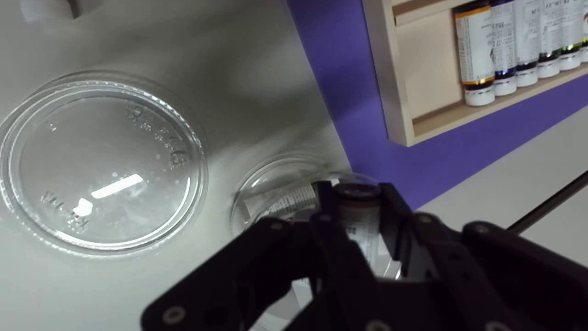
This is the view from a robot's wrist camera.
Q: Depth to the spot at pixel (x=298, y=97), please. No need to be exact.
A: 0.25 m
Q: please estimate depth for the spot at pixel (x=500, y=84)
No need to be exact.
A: 0.28 m
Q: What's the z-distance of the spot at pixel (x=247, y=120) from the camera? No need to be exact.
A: 0.24 m
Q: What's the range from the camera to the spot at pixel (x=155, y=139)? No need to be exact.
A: 0.22 m
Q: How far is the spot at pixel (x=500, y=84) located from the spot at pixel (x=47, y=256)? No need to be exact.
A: 0.36 m
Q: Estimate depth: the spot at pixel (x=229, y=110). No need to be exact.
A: 0.24 m
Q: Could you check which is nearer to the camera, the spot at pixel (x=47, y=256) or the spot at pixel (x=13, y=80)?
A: the spot at pixel (x=13, y=80)
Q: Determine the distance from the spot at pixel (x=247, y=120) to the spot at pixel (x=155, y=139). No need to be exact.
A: 0.06 m
